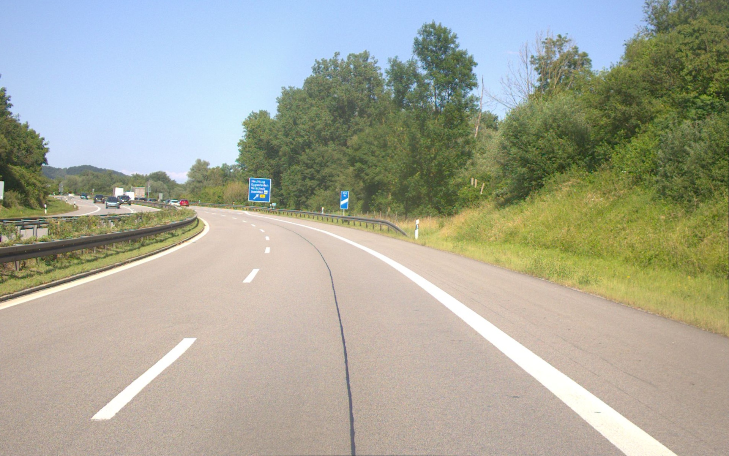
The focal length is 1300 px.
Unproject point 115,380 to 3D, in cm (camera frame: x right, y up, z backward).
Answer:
(-220, -139, -1163)

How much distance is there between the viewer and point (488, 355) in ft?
44.3

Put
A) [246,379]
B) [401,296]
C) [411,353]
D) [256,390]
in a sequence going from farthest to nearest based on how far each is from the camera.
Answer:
1. [401,296]
2. [411,353]
3. [246,379]
4. [256,390]

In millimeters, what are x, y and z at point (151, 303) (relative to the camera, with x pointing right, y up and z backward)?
(-3360, -1264, -20734)

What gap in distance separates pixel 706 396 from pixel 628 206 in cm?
3480

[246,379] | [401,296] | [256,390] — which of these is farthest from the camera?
[401,296]

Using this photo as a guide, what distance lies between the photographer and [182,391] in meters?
10.9

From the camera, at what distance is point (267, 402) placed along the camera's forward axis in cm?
1020

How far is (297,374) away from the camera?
11.9m

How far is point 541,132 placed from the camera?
6312 cm

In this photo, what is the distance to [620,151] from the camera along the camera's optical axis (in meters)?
51.8

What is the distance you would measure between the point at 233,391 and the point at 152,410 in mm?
1153

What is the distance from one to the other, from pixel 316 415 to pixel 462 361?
356 centimetres

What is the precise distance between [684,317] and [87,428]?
1096cm

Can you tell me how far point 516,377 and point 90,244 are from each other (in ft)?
71.8

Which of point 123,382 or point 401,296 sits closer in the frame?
point 123,382

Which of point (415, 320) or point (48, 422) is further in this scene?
point (415, 320)

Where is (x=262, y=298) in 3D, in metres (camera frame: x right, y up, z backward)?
(-1.65, -1.24, -21.65)

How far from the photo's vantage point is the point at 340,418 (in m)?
9.42

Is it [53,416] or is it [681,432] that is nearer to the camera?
[681,432]

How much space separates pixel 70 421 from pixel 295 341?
18.6 ft

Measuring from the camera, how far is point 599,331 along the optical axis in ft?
52.5

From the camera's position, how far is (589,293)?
75.7 ft
